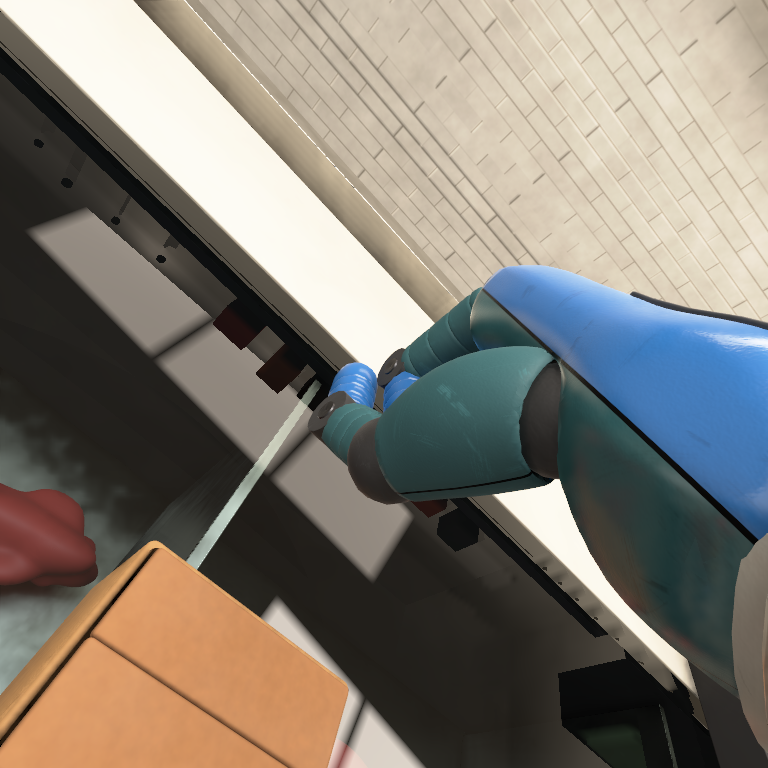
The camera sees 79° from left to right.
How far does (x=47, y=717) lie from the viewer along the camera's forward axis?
0.545ft

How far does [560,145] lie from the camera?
83.54 inches

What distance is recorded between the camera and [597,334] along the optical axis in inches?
3.10

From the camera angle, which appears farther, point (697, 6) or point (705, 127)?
point (705, 127)

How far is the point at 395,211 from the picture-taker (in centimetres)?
245.0

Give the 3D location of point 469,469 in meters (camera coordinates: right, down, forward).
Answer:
(0.017, 0.017, 0.091)

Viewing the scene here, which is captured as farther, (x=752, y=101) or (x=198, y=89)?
(x=752, y=101)

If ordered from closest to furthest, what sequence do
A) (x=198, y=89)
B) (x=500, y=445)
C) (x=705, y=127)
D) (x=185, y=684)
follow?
1. (x=500, y=445)
2. (x=185, y=684)
3. (x=198, y=89)
4. (x=705, y=127)

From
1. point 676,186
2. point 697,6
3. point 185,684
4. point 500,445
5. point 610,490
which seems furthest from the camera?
point 676,186

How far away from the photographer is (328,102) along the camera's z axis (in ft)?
7.408

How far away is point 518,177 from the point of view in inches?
87.79

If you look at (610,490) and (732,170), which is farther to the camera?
(732,170)

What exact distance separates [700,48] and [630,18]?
30.3 cm

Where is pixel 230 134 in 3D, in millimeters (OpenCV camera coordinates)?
(-214, -347, 643)

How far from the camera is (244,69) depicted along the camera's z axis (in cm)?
70.2

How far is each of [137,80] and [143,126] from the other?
0.092m

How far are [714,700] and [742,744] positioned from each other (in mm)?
63

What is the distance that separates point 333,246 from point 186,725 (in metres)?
0.599

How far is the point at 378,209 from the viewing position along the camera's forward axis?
778 mm

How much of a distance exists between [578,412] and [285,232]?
0.594 meters

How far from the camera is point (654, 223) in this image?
2.194 metres

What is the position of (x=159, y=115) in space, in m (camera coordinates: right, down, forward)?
(-0.265, -0.317, 0.546)

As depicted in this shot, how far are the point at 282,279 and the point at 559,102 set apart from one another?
2.072 m
